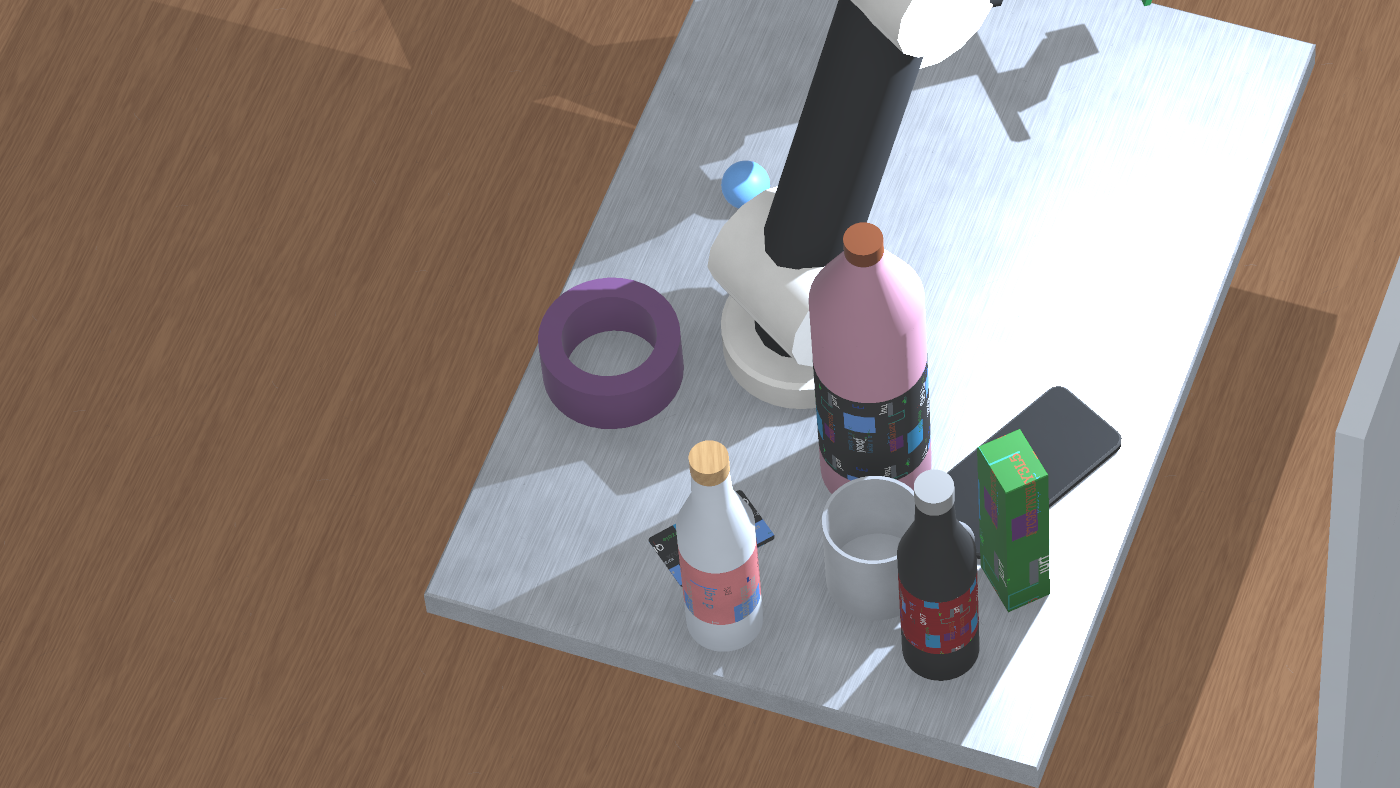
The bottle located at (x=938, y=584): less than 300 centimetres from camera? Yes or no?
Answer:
no
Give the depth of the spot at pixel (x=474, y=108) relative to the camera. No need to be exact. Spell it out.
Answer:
five hundred eighty-nine centimetres
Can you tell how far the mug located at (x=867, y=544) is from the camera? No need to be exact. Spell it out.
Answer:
four hundred sixty-five centimetres
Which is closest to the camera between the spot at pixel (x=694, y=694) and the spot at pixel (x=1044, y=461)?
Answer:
the spot at pixel (x=1044, y=461)
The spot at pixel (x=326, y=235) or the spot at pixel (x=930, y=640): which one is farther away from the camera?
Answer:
the spot at pixel (x=326, y=235)
